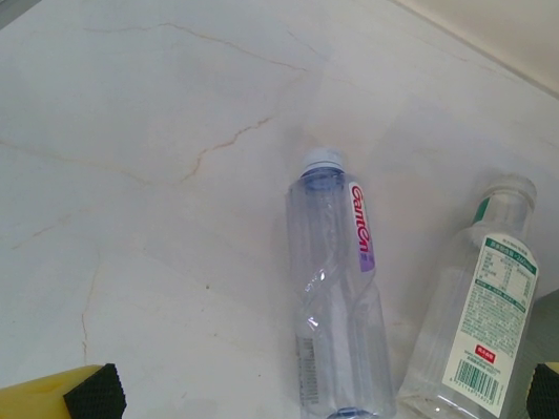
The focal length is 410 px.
Q: In the camera's view, should the gripper head left or right to get from the purple-labelled bottle near (336, 316) to the green-and-white-labelled bottle near (483, 327)? Answer in JSON.
A: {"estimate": "right"}
Q: Which sits closer to the frame's left border: the purple-labelled bottle near (336, 316) or the green-and-white-labelled bottle near (483, 327)? Answer in JSON.
A: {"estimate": "the purple-labelled bottle"}
